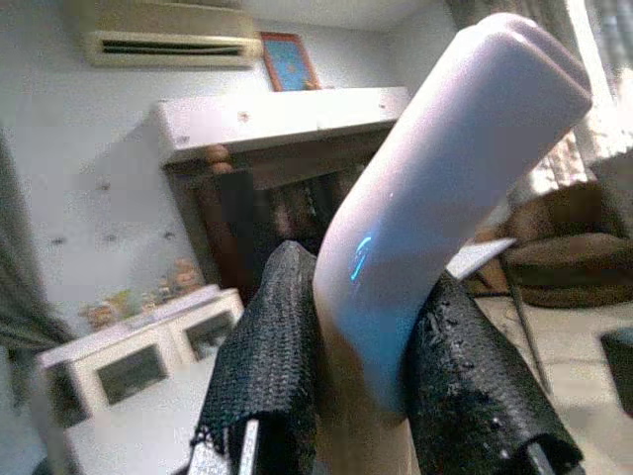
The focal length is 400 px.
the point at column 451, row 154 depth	2.5in
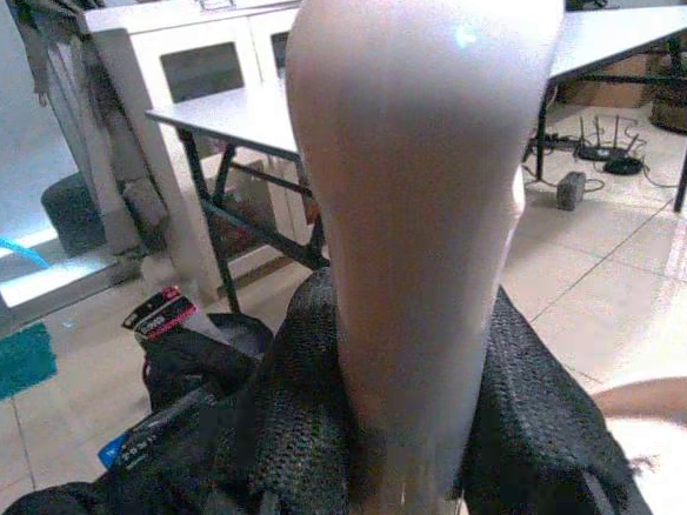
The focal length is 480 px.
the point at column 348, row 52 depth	2.4in
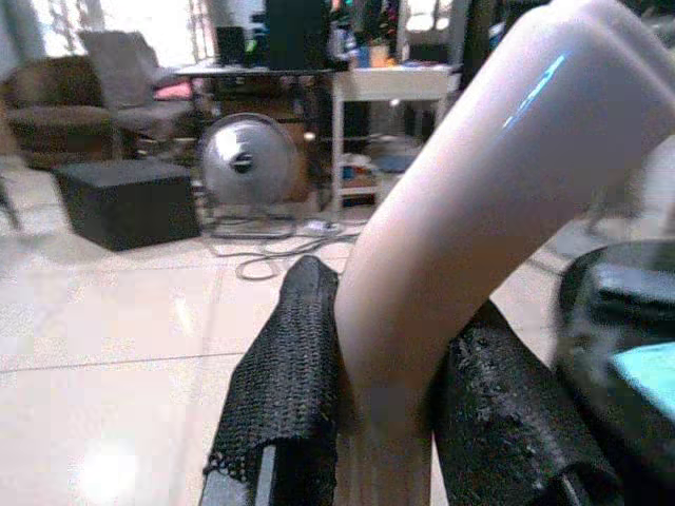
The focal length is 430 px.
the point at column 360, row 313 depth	2.7in
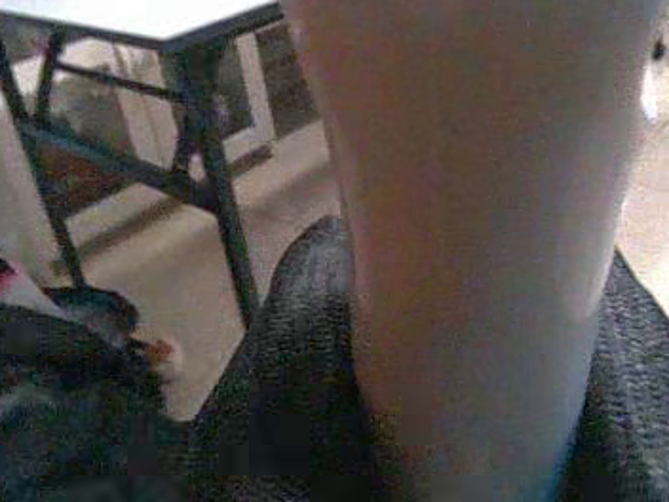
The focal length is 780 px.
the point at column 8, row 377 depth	40.2in
